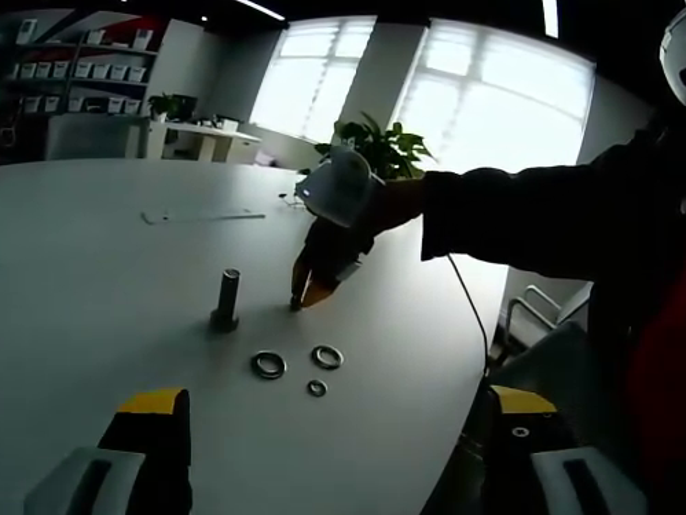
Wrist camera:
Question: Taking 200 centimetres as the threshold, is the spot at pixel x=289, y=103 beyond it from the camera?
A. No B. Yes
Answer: B. Yes

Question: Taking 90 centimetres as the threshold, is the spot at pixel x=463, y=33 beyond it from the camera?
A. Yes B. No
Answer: A. Yes

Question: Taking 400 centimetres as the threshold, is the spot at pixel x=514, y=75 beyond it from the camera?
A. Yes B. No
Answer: B. No

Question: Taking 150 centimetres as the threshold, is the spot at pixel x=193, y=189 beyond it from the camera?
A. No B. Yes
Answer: A. No

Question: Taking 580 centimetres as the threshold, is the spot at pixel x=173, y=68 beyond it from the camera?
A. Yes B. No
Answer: B. No

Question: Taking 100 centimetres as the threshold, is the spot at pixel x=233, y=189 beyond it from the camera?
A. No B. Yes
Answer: A. No

